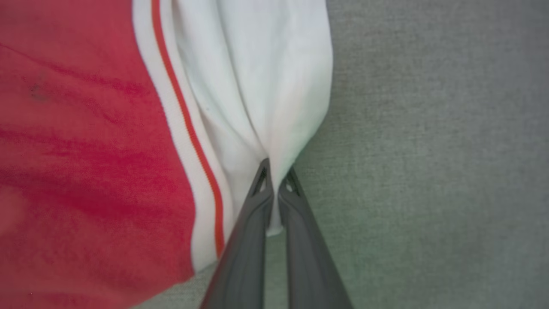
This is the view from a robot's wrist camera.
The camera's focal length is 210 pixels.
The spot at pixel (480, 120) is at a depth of 10 cm.
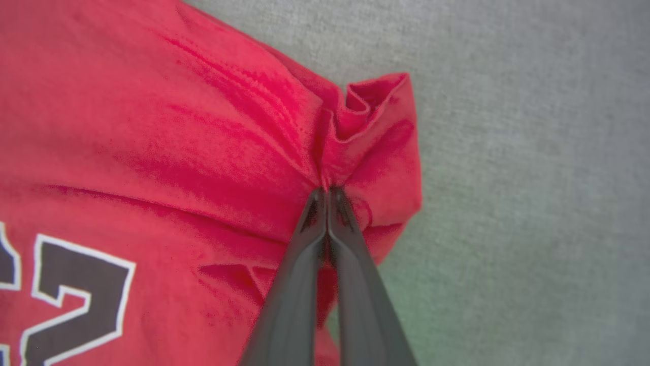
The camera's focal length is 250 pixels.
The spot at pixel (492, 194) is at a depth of 10 cm.
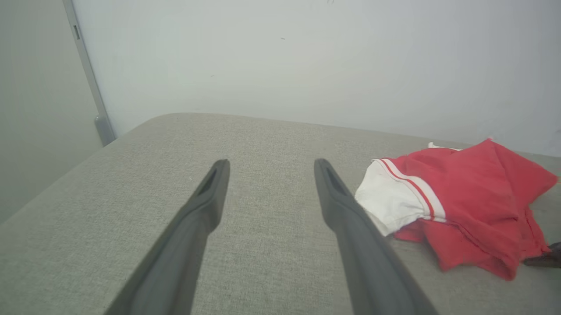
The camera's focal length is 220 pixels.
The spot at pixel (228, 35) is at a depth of 56 cm.
